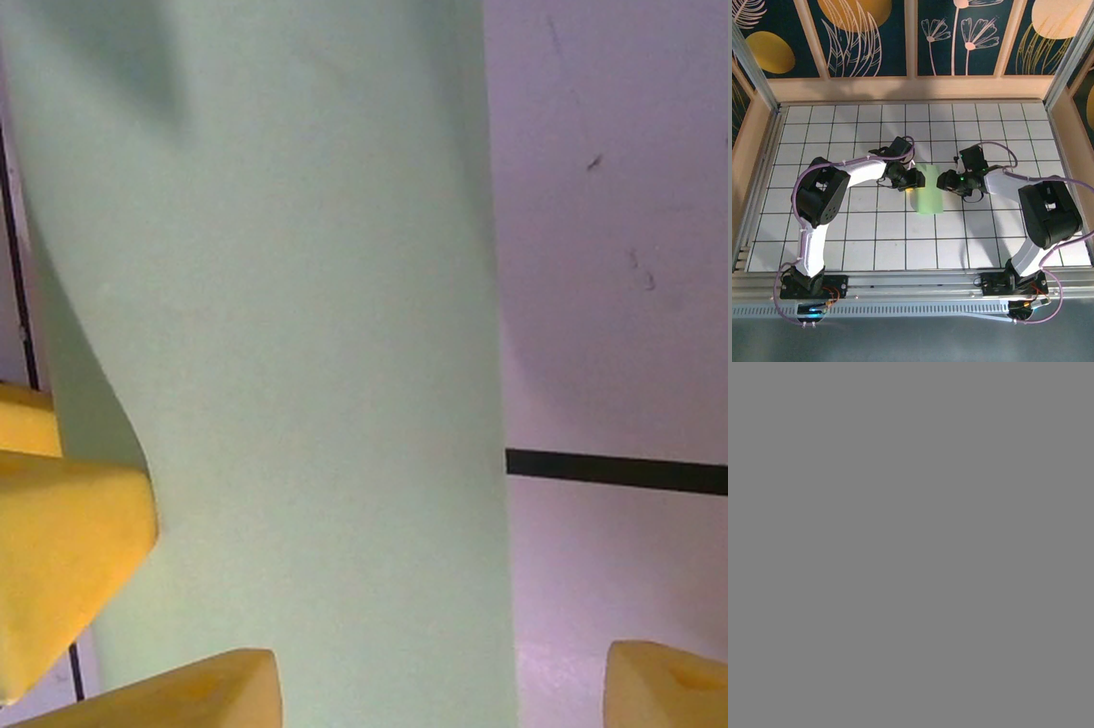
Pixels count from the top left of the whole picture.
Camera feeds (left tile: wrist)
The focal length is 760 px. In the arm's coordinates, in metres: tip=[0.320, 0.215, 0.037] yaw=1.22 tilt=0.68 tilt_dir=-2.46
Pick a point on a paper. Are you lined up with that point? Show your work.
Paper: pixel (291, 322)
Spot straight below the gripper: (537, 611)
Error right in the picture ~ -0.046 m
Error up in the picture ~ 0.044 m
Picture right, in the arm's axes = (cos(yaw), sin(yaw)) = (cos(1.22), sin(1.22)) = (0.344, 0.939)
Picture up, in the arm's axes = (-sin(yaw), cos(yaw)) = (-0.939, 0.344)
Move = error right * picture right + error up * picture up = -0.046 * (0.344, 0.939) + 0.044 * (-0.939, 0.344) = (-0.057, -0.028) m
Target = tip + move = (0.320, 0.215) + (-0.057, -0.028) = (0.263, 0.187) m
Distance to move = sqrt((-0.057)**2 + (-0.028)**2) = 0.064 m
Lined up (within 0.02 m)? 0.064 >= 0.02, so no
